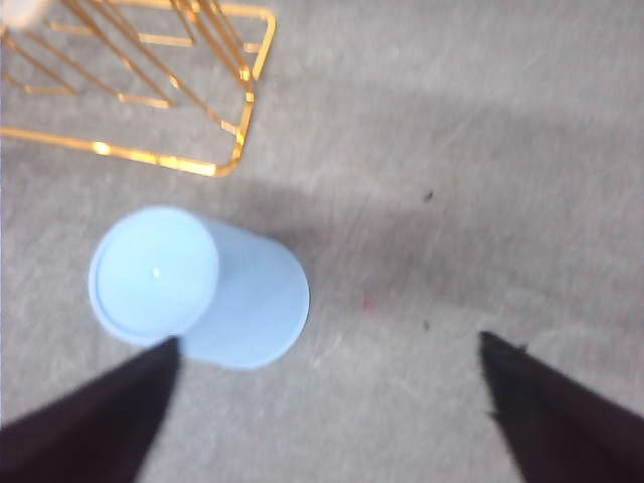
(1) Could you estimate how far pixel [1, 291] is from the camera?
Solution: 317 mm
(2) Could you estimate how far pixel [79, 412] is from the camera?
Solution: 75 mm
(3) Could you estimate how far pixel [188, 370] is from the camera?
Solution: 282 mm
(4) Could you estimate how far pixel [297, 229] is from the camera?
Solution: 292 mm
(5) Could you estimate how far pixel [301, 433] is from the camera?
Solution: 263 mm
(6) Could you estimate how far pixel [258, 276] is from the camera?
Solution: 214 mm
